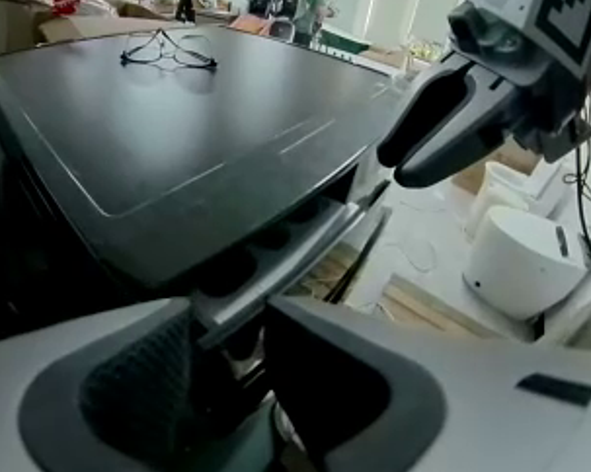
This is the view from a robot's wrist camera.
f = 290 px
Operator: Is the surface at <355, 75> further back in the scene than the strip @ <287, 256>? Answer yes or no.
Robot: Yes.
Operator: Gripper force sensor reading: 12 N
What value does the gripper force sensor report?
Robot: The gripper force sensor reports 12 N.
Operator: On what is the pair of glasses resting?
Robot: The pair of glasses is resting on the dark, glossy surface.
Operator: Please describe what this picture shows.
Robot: The picture shows robot gripper fingers near a dark, glossy surface with a pair of glasses on it, beside a white tabletop holding a rounded white object.
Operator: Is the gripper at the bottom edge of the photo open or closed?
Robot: Open
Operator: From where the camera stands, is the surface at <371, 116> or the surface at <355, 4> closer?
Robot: Between the surface at <355, 4> and the surface at <371, 116>, the nearer to the camera turns out to be the surface at <371, 116>.
